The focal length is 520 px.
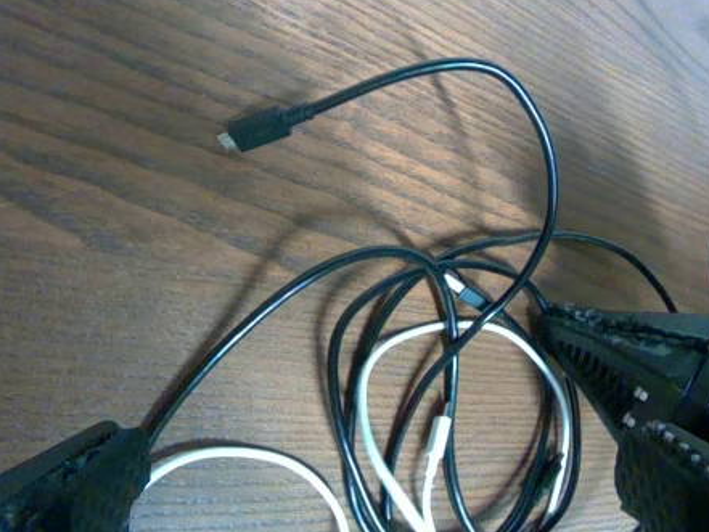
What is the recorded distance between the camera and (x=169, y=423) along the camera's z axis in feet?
0.59

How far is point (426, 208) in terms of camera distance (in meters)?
0.24

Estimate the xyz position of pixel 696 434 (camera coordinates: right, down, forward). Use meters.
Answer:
(0.133, 0.065, 0.192)

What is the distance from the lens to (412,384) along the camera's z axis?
0.754 ft

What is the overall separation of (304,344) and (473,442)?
0.327ft

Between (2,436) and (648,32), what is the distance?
0.43 meters

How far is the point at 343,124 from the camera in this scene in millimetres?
225

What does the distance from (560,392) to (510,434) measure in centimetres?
3.7

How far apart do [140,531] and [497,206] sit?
20.7 centimetres

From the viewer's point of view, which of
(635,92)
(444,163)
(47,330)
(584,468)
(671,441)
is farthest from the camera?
(635,92)

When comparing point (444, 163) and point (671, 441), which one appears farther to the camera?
point (444, 163)

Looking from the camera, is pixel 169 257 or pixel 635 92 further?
pixel 635 92

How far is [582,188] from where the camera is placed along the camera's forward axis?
0.994ft

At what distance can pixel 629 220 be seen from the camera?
325mm

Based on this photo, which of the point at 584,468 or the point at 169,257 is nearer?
the point at 169,257

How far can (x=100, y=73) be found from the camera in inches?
7.08

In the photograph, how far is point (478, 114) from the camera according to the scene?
0.27 meters

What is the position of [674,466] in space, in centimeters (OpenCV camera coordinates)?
(4.7, 3.0, 7.4)

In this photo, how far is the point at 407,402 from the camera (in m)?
0.23

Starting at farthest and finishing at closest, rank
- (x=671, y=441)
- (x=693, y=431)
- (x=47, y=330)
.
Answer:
(x=693, y=431), (x=47, y=330), (x=671, y=441)

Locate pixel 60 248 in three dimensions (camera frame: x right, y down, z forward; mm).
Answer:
(-92, -6, 169)

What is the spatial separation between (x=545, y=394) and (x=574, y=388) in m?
0.02

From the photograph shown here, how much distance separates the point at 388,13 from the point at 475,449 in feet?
0.69
